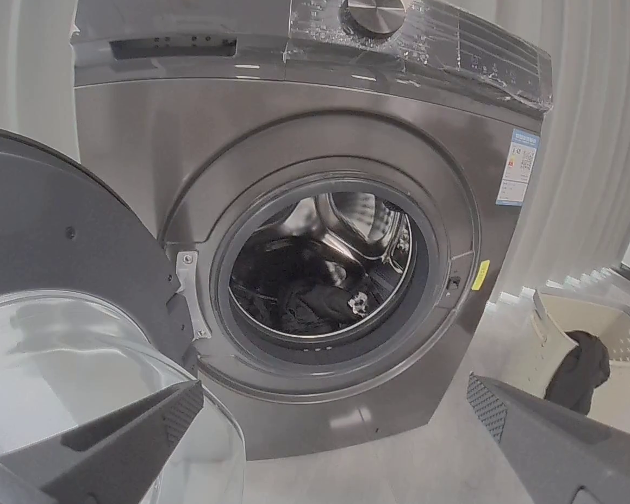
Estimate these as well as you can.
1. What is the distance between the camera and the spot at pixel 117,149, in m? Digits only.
0.234
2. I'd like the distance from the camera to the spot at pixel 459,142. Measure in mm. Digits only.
301
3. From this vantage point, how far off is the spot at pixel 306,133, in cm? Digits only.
27.2
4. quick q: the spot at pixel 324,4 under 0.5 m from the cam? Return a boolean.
True
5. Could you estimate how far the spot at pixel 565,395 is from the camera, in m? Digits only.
0.411
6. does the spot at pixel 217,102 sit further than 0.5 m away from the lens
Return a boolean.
False
